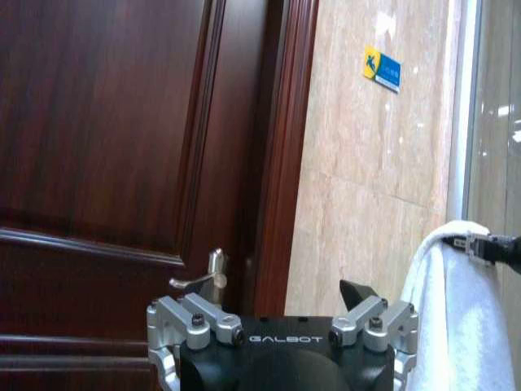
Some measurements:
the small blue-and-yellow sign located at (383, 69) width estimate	0.064 m.
